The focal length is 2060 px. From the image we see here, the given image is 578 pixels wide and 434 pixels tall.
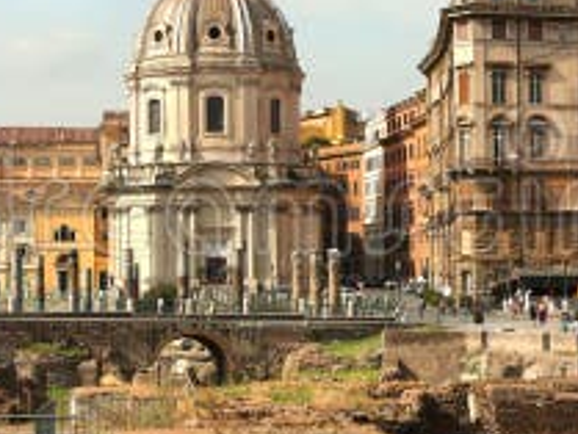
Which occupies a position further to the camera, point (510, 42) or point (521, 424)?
point (510, 42)

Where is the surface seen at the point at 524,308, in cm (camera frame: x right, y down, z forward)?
(709, 275, 6186)

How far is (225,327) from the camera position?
194 ft

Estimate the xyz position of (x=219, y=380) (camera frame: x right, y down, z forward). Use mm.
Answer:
(-1903, 4507, 57073)

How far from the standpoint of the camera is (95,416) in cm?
2287

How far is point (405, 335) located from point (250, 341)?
28.2 feet

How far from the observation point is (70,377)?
5253cm

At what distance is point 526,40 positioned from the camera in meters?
74.6

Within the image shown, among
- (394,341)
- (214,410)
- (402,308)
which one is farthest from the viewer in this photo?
(402,308)

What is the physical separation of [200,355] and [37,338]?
8.14m

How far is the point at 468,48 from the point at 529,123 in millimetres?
3513

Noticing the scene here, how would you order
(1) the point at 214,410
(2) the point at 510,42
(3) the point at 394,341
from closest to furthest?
(1) the point at 214,410 → (3) the point at 394,341 → (2) the point at 510,42

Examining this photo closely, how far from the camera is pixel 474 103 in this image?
74.4 meters

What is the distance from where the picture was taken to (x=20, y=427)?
24.0 meters

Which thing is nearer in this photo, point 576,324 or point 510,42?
point 576,324

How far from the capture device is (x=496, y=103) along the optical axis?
74531 millimetres

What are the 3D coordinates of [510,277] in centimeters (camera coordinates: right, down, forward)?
(801, 220, 7426)

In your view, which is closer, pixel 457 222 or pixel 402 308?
pixel 402 308

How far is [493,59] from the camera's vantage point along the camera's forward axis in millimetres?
74317

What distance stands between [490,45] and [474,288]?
886 centimetres

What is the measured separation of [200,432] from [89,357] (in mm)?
38880

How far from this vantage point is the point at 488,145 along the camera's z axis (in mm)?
74820

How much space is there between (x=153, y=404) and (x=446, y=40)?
58.1 meters
